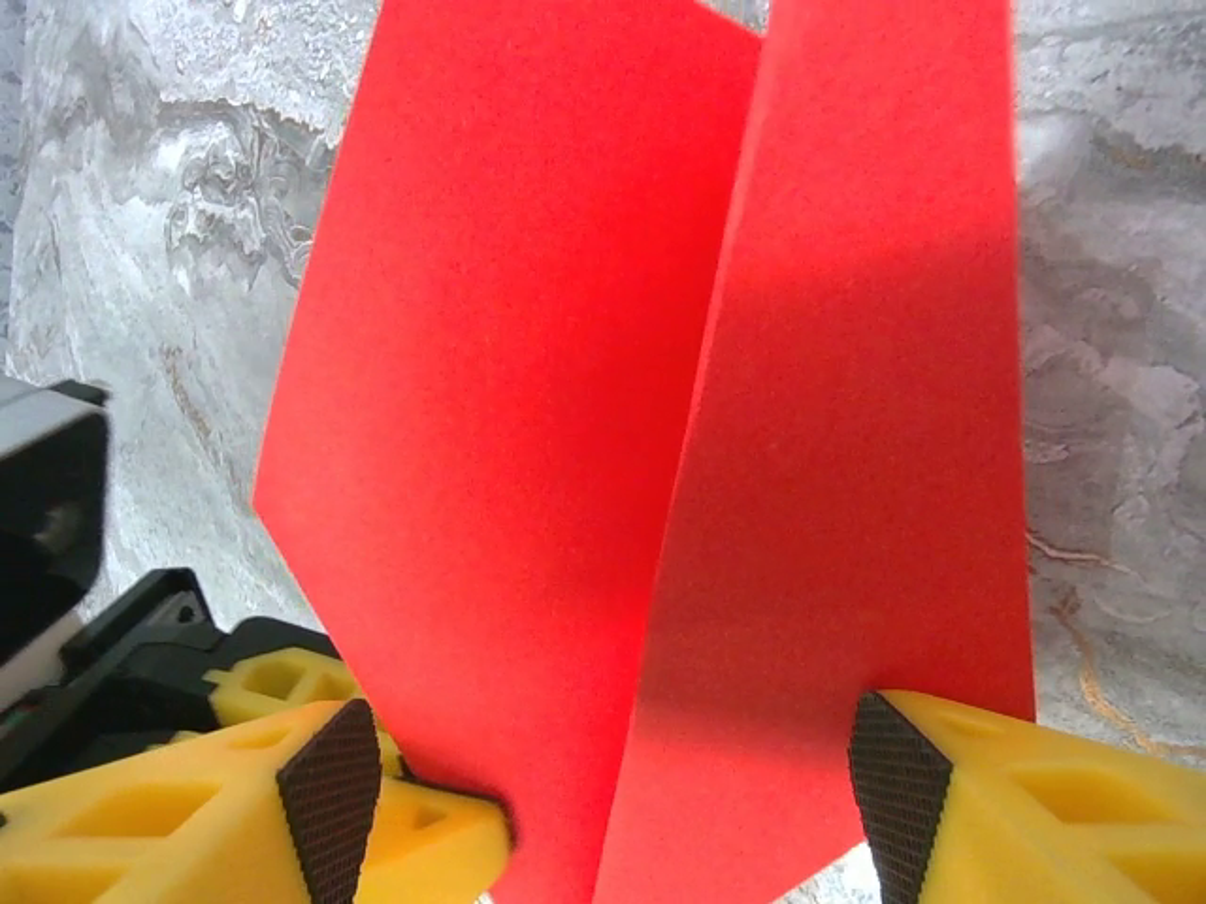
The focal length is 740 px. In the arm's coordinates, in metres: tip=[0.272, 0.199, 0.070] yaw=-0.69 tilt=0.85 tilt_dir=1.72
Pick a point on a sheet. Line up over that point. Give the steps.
Sheet: pixel (662, 379)
Where the gripper would land: (669, 710)
Gap right in the image: about 0.002 m
Gap up in the image: about 0.047 m
Image right, in the arm's axes = (cos(yaw), sin(yaw)) = (cos(-0.69), sin(-0.69)) = (0.771, -0.637)
Image up, in the arm's axes = (-sin(yaw), cos(yaw)) = (0.637, 0.771)
Move = gap right * image right + gap up * image up = 0.002 * (0.771, -0.637) + 0.047 * (0.637, 0.771) = (0.031, 0.035) m
Target = tip + move = (0.272, 0.199) + (0.031, 0.035) = (0.303, 0.234) m
Distance to move = sqrt(0.031^2 + 0.035^2) = 0.047 m
Lined up before the move (within 0.02 m)? 0.047 >= 0.02, so no
